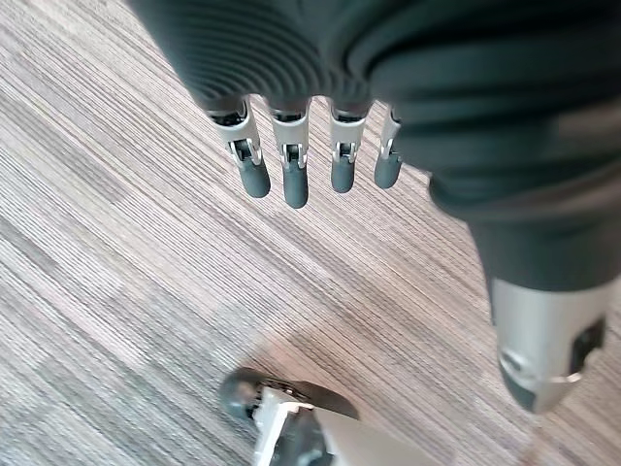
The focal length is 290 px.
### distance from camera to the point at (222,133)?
~0.122 metres

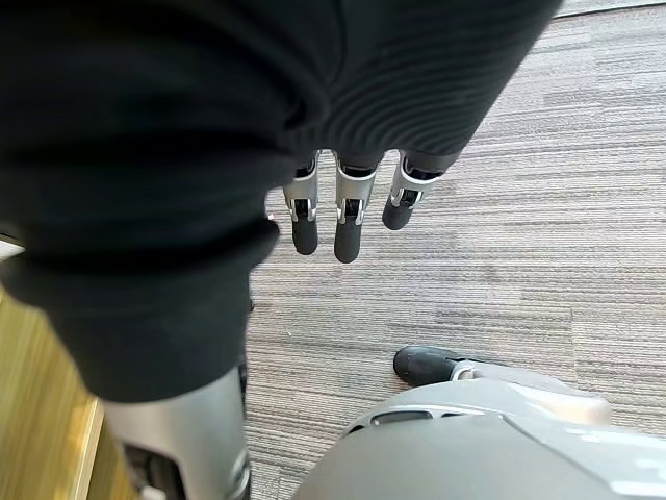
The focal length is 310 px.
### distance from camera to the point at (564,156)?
~0.535 metres

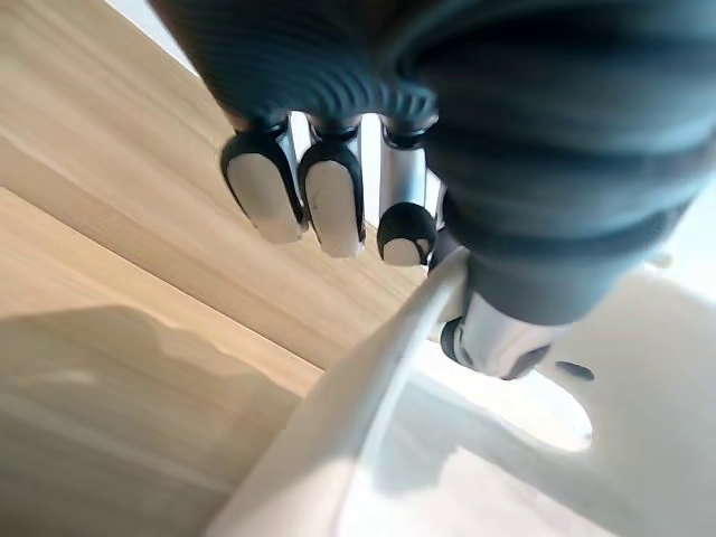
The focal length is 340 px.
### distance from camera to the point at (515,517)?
~0.143 metres

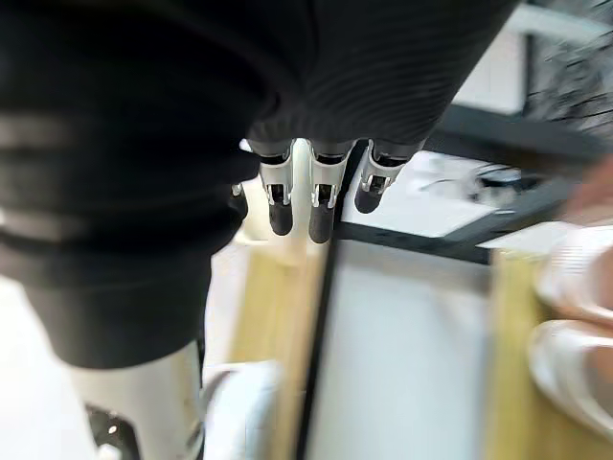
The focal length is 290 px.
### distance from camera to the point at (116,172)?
~0.041 metres

